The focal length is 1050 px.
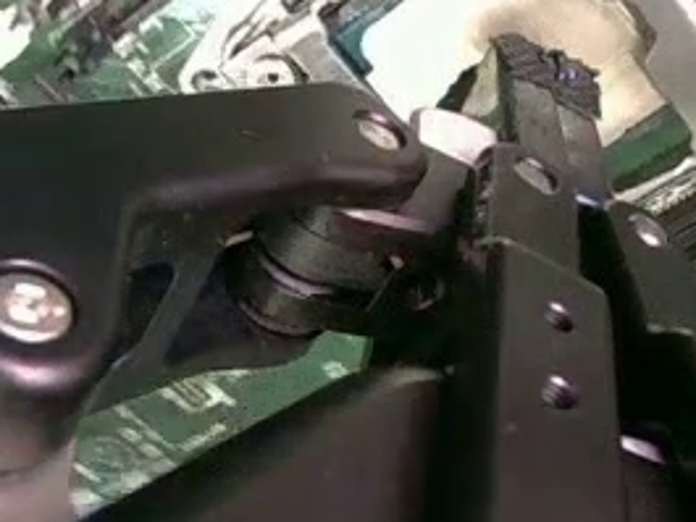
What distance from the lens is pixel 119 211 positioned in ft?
0.273

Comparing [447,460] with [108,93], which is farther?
[108,93]

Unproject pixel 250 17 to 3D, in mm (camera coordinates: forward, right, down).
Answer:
(178, -16, -42)

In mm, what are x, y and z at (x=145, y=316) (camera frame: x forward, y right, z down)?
(97, -18, 5)

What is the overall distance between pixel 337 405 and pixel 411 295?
0.033 m

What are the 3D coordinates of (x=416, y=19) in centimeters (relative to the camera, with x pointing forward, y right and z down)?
(16.9, 1.1, -4.0)

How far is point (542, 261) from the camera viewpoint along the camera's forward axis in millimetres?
98

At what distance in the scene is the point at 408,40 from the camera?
17.1 cm

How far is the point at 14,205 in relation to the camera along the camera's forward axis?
0.257 feet

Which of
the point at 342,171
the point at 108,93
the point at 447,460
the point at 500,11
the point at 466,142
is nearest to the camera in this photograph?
the point at 447,460

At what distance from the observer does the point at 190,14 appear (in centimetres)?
18.0

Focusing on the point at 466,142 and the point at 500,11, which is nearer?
the point at 466,142

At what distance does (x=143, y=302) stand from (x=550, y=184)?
5.0 cm

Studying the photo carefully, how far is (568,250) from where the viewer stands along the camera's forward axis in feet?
0.359

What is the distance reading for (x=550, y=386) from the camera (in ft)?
0.274

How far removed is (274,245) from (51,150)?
2.8 cm

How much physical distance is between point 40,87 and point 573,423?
0.141 metres

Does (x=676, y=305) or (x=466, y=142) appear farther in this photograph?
(x=466, y=142)

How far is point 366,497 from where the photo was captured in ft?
0.245

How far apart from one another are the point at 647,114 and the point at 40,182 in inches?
4.76

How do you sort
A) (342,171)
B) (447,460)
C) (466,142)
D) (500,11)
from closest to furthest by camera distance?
1. (447,460)
2. (342,171)
3. (466,142)
4. (500,11)

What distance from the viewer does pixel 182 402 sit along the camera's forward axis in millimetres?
237
